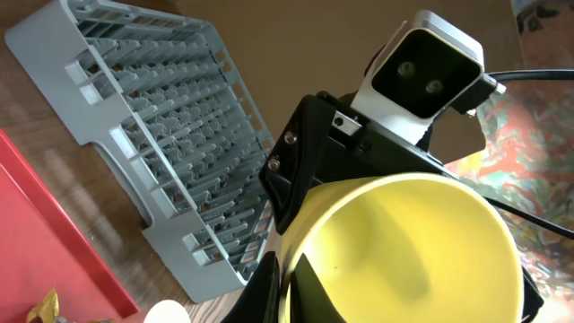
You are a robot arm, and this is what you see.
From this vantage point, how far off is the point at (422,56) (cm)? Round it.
15 centimetres

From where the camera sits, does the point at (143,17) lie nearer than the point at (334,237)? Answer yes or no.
no

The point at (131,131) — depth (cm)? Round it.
39 centimetres

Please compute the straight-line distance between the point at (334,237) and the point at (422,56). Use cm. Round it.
10 centimetres

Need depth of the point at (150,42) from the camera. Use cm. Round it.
50 centimetres

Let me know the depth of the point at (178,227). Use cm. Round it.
43 centimetres

